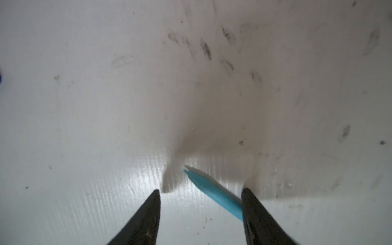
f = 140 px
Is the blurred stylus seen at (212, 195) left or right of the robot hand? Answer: right
